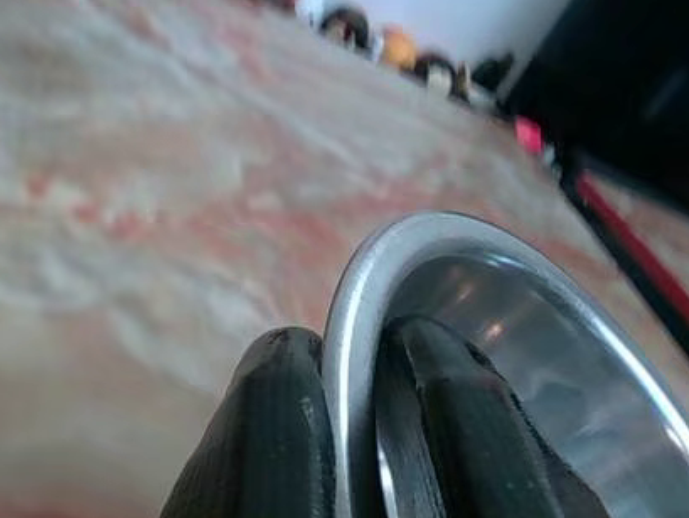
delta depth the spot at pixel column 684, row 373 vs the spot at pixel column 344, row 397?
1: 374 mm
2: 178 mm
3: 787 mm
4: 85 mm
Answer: 1
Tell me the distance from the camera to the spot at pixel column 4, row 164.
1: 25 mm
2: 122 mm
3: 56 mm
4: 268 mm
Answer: 4
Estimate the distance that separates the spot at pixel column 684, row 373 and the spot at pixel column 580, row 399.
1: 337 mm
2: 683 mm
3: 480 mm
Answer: 1
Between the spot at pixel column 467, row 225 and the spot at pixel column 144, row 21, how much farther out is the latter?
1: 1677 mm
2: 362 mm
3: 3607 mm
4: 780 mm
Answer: 2
